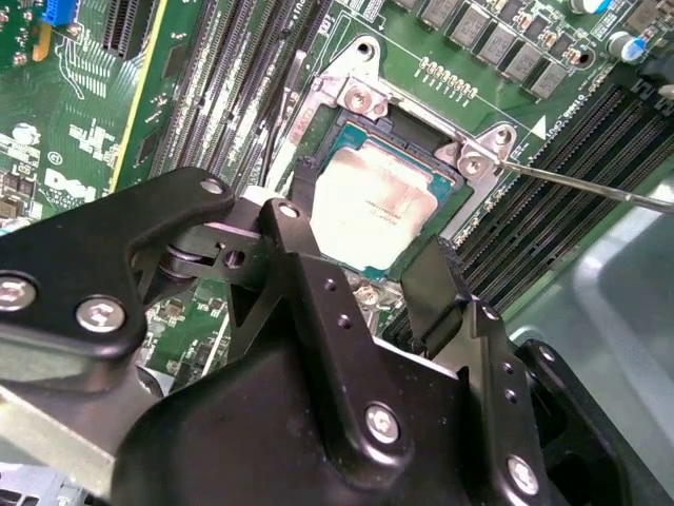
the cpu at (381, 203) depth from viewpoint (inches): 6.0
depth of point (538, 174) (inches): 5.1
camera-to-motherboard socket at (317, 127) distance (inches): 5.7
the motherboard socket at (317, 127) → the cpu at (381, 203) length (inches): 1.4
